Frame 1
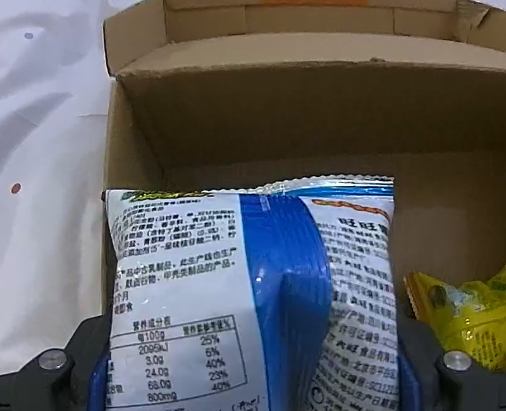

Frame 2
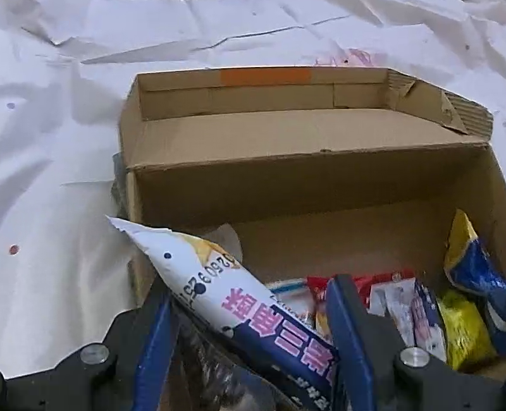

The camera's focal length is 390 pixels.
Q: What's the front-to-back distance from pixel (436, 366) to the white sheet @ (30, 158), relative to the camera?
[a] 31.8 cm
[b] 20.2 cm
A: a
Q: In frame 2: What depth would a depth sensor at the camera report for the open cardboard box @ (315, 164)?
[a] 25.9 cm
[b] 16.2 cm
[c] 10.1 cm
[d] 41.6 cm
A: a
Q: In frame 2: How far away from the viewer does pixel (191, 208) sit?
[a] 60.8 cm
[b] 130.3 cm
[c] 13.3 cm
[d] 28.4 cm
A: d
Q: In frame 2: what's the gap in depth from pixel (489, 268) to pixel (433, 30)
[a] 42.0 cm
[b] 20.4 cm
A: a
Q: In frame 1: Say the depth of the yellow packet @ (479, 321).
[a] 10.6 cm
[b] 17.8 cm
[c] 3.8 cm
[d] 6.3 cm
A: b
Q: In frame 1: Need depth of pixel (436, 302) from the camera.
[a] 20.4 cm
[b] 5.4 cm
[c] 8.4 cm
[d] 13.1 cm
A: a
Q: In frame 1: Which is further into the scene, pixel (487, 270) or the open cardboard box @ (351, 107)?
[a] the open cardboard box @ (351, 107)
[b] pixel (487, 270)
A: b
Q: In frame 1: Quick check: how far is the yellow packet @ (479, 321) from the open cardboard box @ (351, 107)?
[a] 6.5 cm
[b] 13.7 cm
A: b
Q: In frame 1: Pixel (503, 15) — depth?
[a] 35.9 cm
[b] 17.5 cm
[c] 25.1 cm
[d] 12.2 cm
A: c
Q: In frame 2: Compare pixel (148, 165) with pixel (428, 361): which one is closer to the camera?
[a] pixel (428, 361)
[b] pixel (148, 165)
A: a
